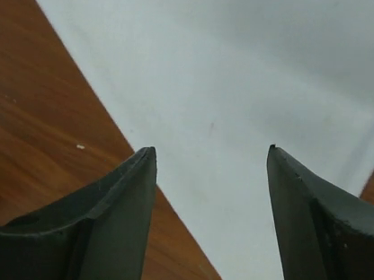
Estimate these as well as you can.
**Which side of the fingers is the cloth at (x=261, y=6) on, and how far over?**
2.6 cm to the right.

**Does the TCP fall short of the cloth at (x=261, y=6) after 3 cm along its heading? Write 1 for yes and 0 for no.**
1

